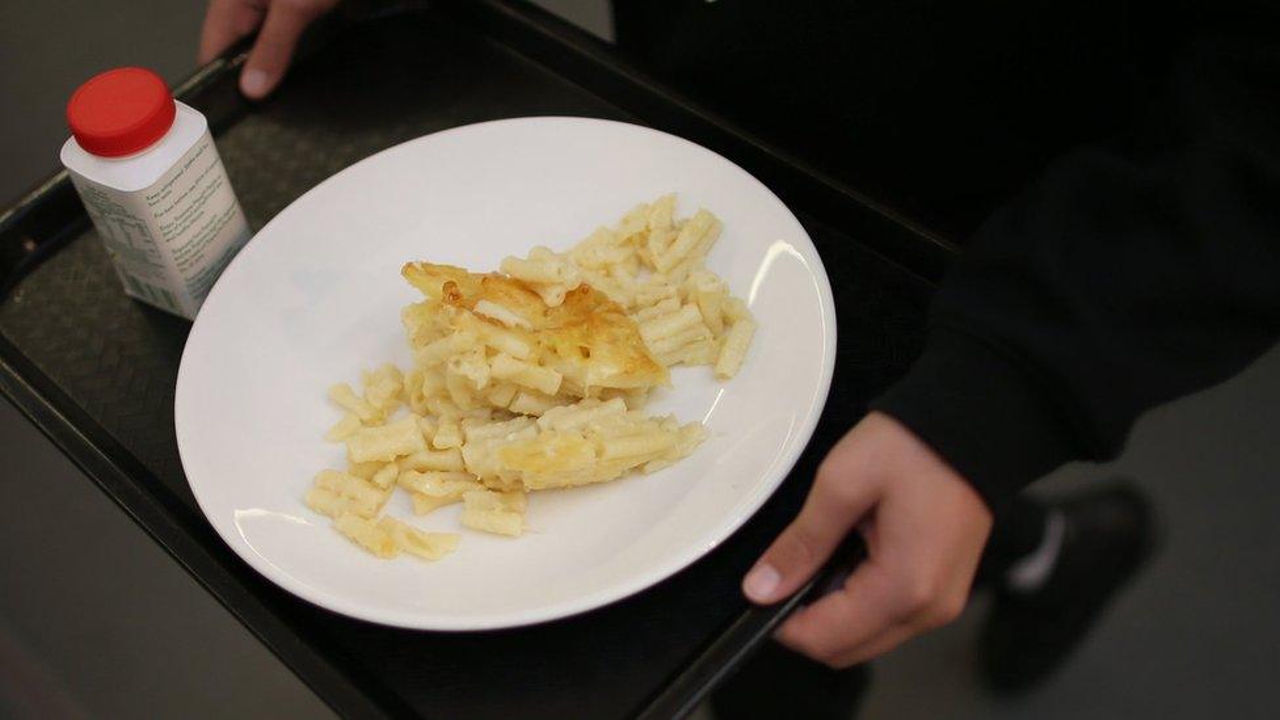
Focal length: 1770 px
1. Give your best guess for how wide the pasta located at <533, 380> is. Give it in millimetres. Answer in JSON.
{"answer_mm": 97}
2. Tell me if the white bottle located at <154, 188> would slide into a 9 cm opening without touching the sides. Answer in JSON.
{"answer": true}
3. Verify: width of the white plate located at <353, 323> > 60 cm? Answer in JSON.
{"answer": false}
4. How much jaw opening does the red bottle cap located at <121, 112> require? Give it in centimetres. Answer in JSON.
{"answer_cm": 4.1}
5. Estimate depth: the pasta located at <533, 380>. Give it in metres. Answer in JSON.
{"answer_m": 0.657}
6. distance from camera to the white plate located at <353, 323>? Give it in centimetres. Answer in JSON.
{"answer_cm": 71.2}
